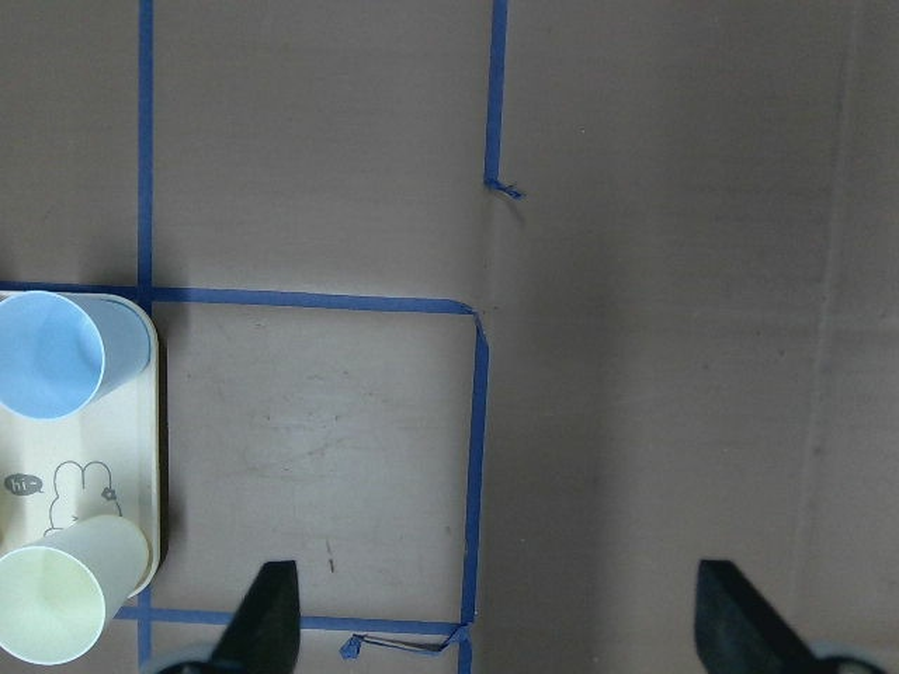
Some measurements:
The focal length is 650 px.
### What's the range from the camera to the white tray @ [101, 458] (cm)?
47.1 centimetres

